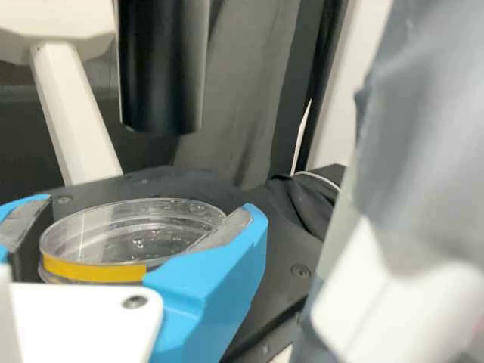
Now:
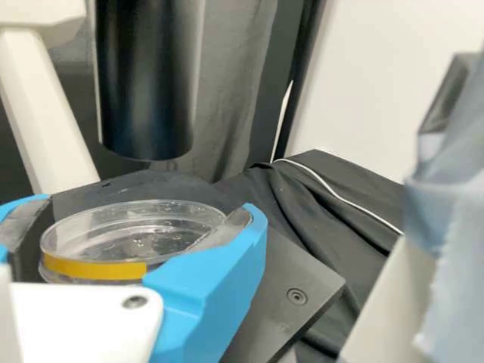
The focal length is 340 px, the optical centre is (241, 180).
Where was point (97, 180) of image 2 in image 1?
[119, 172]
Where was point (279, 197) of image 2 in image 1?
[298, 207]
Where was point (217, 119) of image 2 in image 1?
[238, 134]
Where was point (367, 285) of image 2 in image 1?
hidden
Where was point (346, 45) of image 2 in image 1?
[364, 60]
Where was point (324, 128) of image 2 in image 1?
[344, 141]
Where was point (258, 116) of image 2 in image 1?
[278, 131]
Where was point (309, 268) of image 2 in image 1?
[313, 249]
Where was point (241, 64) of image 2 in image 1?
[261, 81]
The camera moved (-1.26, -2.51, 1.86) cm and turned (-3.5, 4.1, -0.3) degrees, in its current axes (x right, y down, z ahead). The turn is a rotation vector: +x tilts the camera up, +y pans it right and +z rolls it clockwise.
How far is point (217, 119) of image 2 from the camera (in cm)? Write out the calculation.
Match in image 1: (238, 134)
Lens distortion: small
With the camera's turn undone = (238, 134) rotated by (3.5, -4.1, 0.3) degrees = (214, 112)
Disparity in y = 112 - 119 = -7 px, too small to triangulate
Estimated depth ≈ 107.3 cm
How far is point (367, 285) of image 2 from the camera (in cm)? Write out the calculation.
Match in image 1: hidden, so can't triangulate
Estimated depth ≈ 54.3 cm
